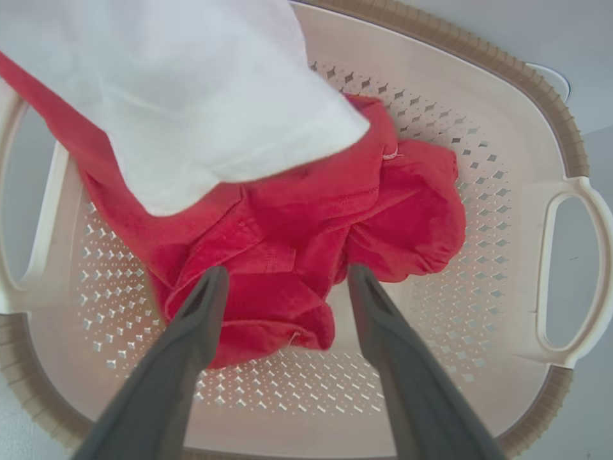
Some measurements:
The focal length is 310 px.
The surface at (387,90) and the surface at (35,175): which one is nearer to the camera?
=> the surface at (387,90)
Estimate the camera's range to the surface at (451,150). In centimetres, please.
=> 21.1 cm
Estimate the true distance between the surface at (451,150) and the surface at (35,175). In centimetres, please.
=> 32.0 cm
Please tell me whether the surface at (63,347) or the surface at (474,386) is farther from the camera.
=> the surface at (474,386)
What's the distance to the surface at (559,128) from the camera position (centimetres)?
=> 16.4 cm
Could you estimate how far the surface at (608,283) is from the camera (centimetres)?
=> 14.8 cm
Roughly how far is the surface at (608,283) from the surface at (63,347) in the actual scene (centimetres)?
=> 27.8 cm
